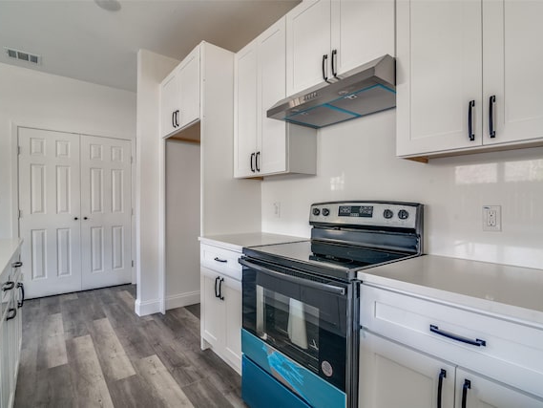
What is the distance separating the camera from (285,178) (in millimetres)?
2387

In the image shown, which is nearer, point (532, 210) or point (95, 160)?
point (532, 210)

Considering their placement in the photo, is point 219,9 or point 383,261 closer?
point 383,261

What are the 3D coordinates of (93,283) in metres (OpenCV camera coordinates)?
(-2.47, 1.10, 4.06)

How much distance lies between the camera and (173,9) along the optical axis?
2.47 meters

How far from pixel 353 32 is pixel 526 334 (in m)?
1.50

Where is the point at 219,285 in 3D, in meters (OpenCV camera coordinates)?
(-0.37, 0.58, 2.06)

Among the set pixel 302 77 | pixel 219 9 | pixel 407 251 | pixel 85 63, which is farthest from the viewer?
pixel 85 63

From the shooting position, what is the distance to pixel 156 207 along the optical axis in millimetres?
3281

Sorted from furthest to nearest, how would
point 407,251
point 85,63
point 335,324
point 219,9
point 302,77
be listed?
point 85,63
point 219,9
point 302,77
point 407,251
point 335,324

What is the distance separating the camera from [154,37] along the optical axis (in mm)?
2925

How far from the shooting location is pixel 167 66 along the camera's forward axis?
3332 mm

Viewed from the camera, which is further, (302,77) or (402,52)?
(302,77)

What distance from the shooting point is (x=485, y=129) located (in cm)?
110

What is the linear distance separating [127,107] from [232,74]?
257 cm

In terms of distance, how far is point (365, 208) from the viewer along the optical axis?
1718 mm

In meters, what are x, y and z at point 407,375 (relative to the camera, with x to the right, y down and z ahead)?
(0.48, 0.61, 1.01)

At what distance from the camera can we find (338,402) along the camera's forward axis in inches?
45.9

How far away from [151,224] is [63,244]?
158 cm

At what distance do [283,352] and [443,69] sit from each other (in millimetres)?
1486

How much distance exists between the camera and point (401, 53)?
1356 millimetres

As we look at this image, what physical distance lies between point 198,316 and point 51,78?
3.52 metres

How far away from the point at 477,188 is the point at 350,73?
0.82 metres
